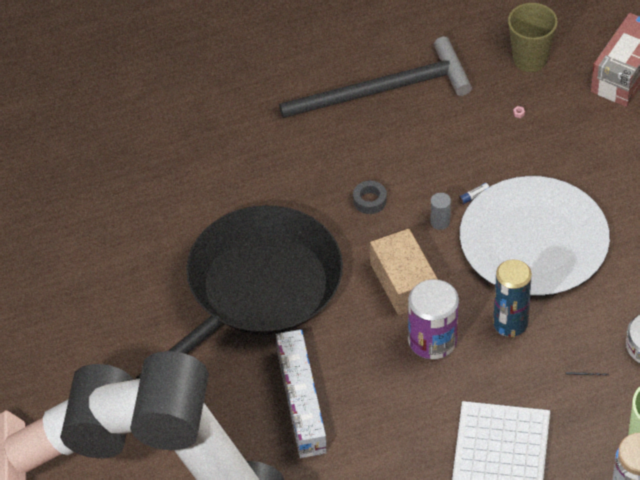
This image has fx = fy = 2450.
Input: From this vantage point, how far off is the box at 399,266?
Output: It's about 3.72 m away.
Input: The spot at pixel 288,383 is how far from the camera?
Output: Depth: 3.61 m.
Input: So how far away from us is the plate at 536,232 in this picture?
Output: 3.82 m from the camera.
